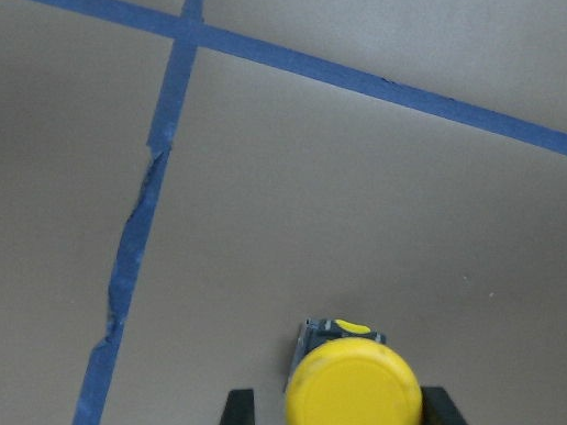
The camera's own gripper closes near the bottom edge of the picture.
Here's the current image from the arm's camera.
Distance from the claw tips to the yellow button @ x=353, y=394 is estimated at 26 mm.
